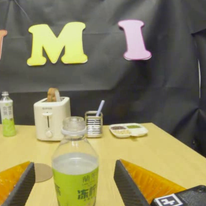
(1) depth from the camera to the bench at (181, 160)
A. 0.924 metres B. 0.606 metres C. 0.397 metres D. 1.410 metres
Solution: C
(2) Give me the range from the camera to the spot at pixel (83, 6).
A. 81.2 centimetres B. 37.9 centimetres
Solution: A
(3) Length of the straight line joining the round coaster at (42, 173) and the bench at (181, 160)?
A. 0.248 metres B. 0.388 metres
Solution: B
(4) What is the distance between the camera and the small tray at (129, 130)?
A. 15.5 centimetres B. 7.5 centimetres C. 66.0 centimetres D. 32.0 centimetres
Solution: C
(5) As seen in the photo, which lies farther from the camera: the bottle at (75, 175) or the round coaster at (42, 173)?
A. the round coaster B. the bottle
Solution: A
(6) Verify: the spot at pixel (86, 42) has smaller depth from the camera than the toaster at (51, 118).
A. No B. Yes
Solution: A
